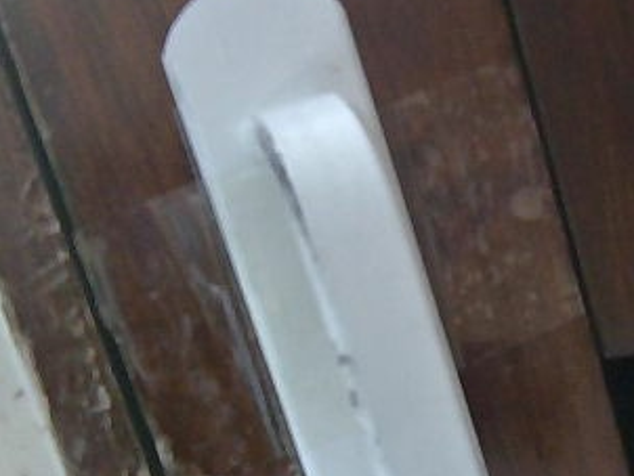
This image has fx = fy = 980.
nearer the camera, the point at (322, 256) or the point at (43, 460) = the point at (322, 256)
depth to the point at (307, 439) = 16 centimetres
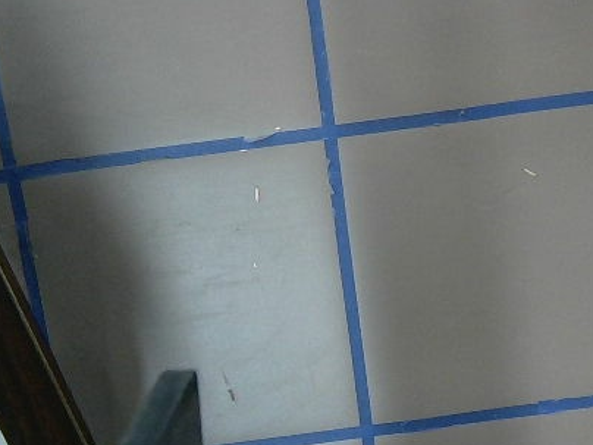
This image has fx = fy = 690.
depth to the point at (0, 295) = 51 centimetres
